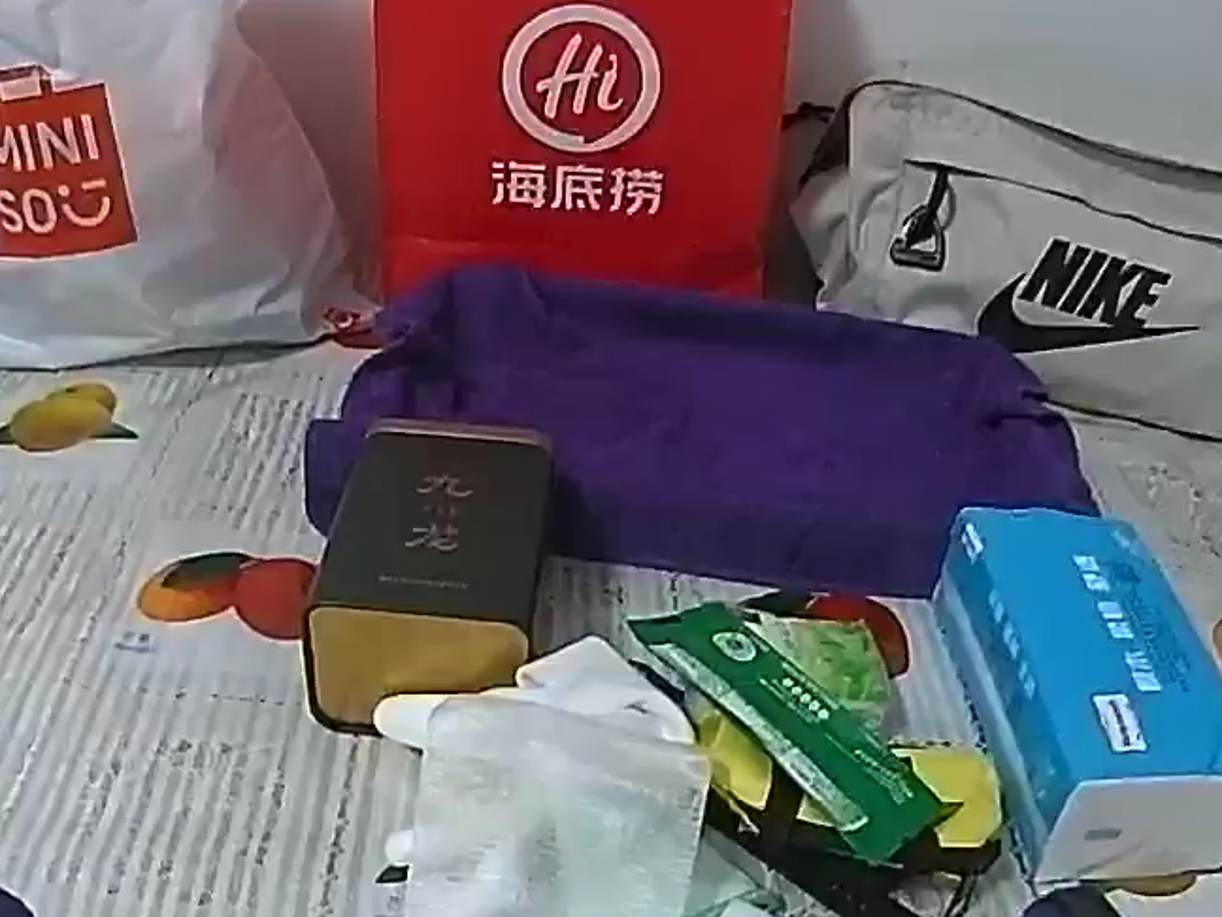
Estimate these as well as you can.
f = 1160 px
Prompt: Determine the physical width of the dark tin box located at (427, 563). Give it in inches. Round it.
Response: Approximately 3 inches.

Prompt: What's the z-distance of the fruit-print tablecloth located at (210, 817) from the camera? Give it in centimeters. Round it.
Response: The fruit-print tablecloth located at (210, 817) sits about 39 centimeters away.

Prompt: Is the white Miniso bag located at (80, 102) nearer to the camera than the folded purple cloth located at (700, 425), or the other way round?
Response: The white Miniso bag is closest.

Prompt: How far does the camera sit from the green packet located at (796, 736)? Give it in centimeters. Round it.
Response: Roughly 38 centimeters from the viewpoint.

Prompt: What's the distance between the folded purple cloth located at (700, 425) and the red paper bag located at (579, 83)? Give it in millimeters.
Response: It comes to 199 millimeters.

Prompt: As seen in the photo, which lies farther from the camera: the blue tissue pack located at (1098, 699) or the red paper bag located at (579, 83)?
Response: It's the red paper bag.

